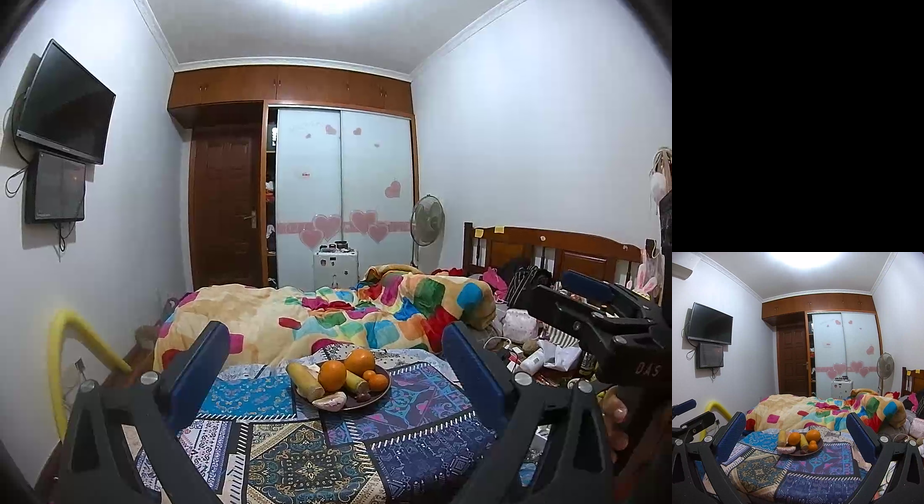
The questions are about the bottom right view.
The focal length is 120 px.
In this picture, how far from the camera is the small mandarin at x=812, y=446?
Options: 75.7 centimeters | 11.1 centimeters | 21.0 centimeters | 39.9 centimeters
39.9 centimeters
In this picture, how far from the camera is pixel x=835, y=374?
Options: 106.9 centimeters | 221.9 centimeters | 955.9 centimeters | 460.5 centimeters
221.9 centimeters
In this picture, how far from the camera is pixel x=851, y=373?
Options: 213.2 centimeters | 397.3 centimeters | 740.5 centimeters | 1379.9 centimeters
213.2 centimeters
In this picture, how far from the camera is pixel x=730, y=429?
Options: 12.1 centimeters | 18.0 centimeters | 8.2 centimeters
8.2 centimeters
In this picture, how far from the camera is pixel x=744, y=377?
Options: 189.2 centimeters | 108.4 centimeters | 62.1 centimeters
189.2 centimeters
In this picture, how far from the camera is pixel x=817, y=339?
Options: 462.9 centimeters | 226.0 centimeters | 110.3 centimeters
226.0 centimeters
